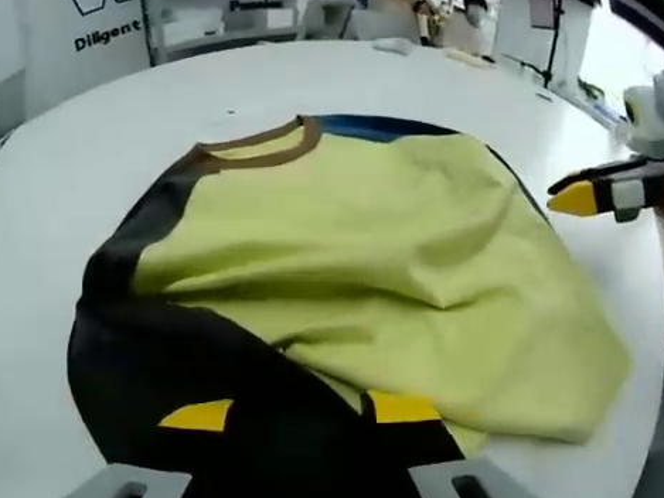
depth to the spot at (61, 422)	0.106 m.
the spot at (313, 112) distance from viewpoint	0.362 m.
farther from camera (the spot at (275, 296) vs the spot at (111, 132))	The spot at (111, 132).
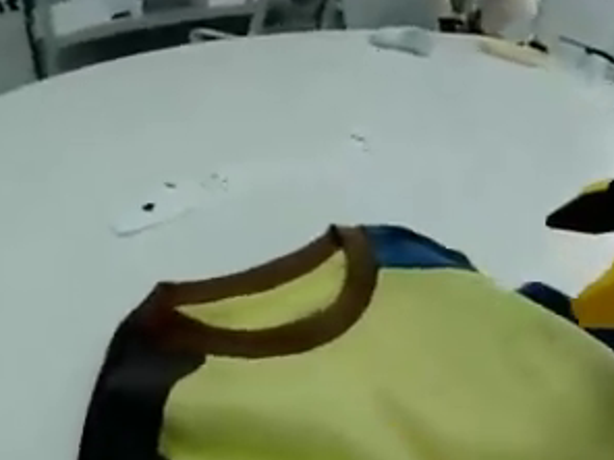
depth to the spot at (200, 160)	0.392 m.
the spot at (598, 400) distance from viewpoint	0.165 m.
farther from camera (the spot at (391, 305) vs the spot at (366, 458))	The spot at (391, 305).
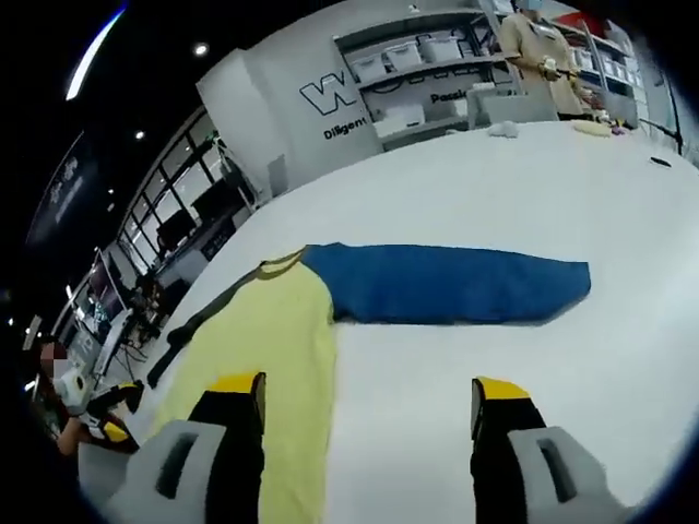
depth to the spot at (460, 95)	1.811 m.
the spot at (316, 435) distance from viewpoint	0.166 m.
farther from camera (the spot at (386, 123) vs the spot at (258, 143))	The spot at (258, 143).
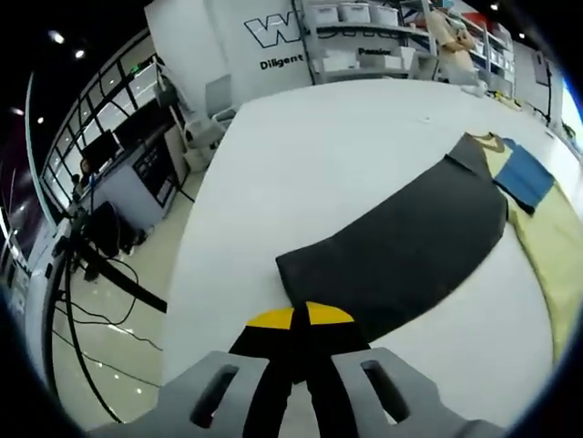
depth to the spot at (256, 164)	0.306 m.
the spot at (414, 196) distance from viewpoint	0.182 m.
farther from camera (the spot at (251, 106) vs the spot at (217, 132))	The spot at (217, 132).
